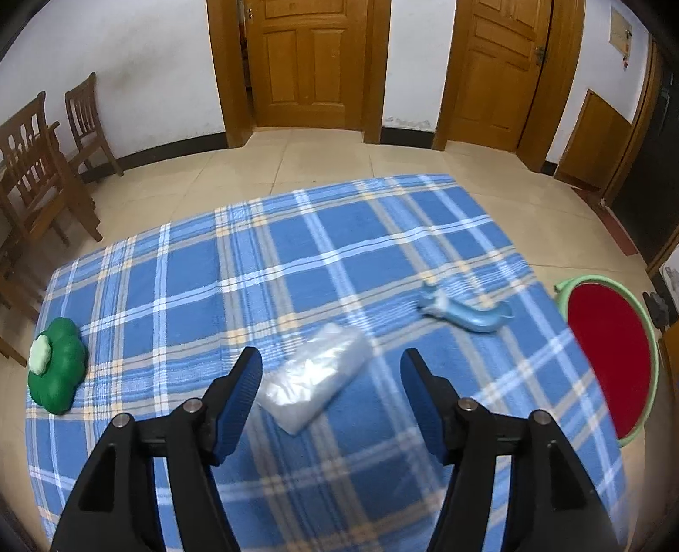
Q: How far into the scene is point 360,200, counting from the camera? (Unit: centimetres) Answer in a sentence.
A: The depth is 27.3 centimetres.
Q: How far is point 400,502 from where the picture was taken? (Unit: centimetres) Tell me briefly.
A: Approximately 11.2 centimetres.
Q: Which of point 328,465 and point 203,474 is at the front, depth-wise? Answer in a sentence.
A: Point 203,474 is closest.
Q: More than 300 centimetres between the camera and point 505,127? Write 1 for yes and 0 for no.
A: 0
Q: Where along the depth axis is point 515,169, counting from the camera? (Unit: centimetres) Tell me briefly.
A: Somewhere near 155.6 centimetres.
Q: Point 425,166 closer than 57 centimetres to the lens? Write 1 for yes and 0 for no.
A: 0
